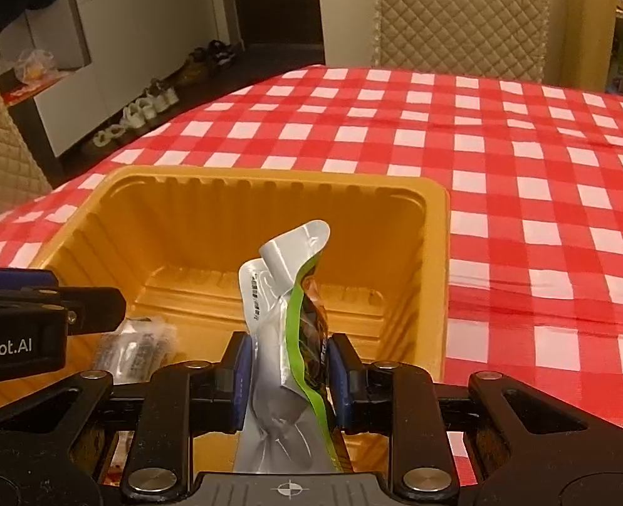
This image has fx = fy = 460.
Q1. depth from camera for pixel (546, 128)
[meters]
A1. roughly 0.427 m

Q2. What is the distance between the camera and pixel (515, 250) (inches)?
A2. roughly 11.9 in

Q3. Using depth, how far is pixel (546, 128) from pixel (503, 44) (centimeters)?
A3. roughly 70.8 cm

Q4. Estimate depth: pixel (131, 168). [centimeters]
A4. roughly 29.6 cm

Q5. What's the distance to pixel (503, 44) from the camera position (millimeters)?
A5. roughly 984 mm

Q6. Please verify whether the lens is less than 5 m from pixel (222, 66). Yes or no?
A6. yes

